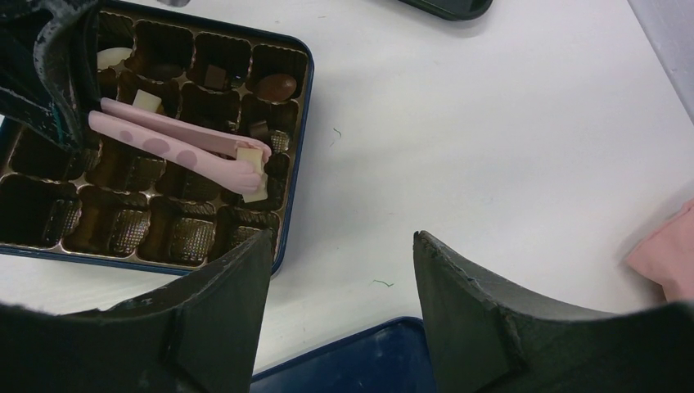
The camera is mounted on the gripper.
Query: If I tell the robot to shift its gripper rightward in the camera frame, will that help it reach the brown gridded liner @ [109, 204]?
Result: no
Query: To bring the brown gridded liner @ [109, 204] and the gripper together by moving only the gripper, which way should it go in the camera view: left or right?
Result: left
